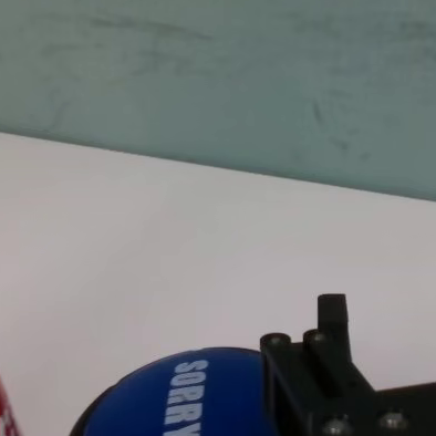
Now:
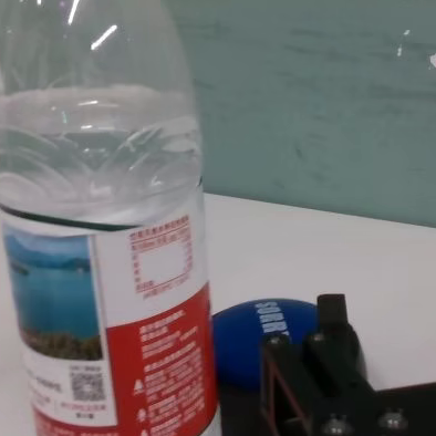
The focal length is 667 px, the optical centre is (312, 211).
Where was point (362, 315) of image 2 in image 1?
[369, 352]
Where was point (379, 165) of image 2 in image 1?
[417, 130]
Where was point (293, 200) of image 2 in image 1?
[316, 176]
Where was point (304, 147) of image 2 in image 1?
[324, 109]
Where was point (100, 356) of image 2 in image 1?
out of view
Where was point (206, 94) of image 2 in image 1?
[204, 48]
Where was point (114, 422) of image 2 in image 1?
out of view
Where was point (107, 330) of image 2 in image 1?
out of view
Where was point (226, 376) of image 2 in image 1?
out of view
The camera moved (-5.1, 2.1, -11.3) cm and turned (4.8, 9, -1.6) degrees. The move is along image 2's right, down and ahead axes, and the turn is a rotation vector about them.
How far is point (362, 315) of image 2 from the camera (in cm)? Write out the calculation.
Same point in image 1: (369, 352)
Lens distortion: small
Corrected for the turn = (369, 352) rotated by (-4.8, -9, 1.6) degrees = (259, 412)
Parallax in x = 259 - 362 = -103 px
Pixels from centre = 259 - 312 = -53 px
Depth = (focal length * move right - pixels from centre * move ahead) / parallax = (667 * (-5.1) - (-53) * (-11.3)) / (-103) = (-3401.7 - 598.9) / (-103) = -4000.6 / (-103) = 38.8 cm
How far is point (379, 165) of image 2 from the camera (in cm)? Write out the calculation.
Same point in image 1: (417, 130)
Lens distortion: small
Corrected for the turn = (417, 130) rotated by (-4.8, -9, 1.6) degrees = (312, 188)
Parallax in x = 312 - 379 = -67 px
Pixels from centre = 312 - 312 = 0 px
Depth = (focal length * move right - pixels from centre * move ahead) / parallax = (667 * (-5.1) - 0 * (-11.3)) / (-67) = (-3401.7 - 0) / (-67) = -3401.7 / (-67) = 50.8 cm
